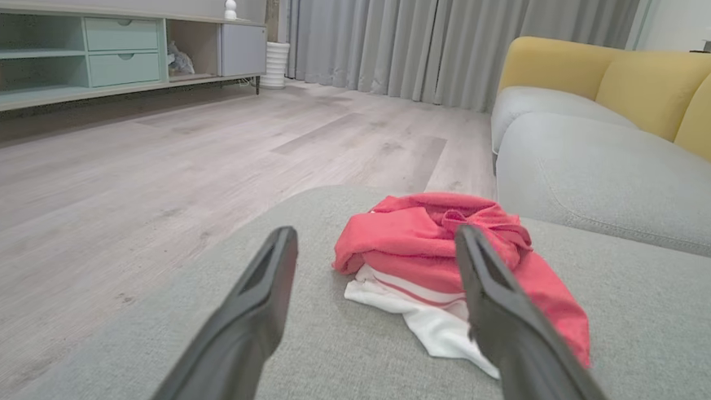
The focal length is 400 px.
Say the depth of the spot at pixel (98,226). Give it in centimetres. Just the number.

108.1

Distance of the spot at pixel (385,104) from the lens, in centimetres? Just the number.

329.2

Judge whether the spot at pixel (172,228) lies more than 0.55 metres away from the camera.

yes

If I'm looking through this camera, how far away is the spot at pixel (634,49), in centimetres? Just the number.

288.4

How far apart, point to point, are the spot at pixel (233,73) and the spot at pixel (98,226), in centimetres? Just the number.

177.7

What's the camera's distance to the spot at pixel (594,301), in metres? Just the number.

0.311

